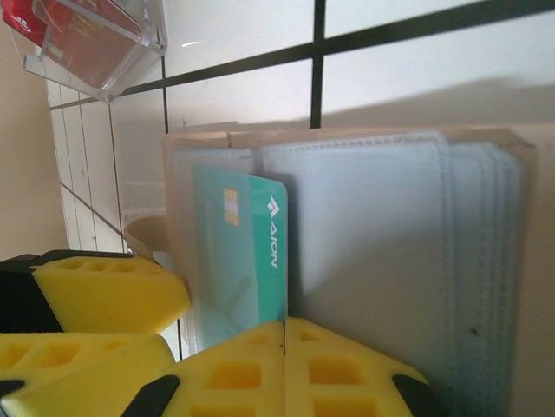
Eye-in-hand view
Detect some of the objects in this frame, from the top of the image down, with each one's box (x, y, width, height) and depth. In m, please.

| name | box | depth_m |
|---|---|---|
| red packet | [36, 0, 104, 89] | 0.170 |
| clear plastic container | [23, 0, 144, 102] | 0.167 |
| teal bank card | [193, 164, 94, 184] | 0.099 |

